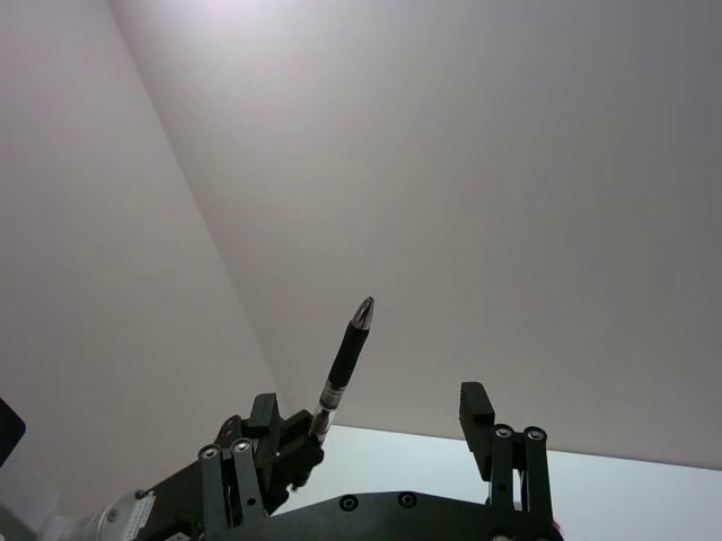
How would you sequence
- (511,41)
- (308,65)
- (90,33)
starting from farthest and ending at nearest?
(90,33)
(308,65)
(511,41)

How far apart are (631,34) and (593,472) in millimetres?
499

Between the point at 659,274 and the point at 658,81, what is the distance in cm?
18.3

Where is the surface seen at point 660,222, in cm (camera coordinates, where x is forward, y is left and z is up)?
(42.3, -28.9, 4.7)

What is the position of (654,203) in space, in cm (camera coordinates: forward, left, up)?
(42.0, -28.1, 6.5)

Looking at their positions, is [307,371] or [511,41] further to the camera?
[307,371]

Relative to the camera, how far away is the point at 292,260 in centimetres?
85.2

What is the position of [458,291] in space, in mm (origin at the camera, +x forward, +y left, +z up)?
(622, -138, -29)

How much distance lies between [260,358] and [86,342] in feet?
1.125

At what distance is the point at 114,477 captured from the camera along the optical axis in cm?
72.4

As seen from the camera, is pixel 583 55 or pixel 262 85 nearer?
pixel 583 55

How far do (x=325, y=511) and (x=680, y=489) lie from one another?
56.2cm

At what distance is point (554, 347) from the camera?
554 mm

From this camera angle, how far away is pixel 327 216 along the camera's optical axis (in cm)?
73.1

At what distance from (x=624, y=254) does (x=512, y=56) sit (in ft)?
0.770

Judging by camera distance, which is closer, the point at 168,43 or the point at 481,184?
the point at 481,184

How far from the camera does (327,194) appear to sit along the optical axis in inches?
27.95

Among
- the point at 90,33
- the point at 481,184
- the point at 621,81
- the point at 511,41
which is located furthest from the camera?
the point at 90,33

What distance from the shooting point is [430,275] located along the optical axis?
64.5 centimetres

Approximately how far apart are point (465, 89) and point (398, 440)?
0.605 meters

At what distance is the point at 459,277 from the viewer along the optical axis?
0.611 m

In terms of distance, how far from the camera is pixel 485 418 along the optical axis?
0.146 meters

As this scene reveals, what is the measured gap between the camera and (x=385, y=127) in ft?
1.948
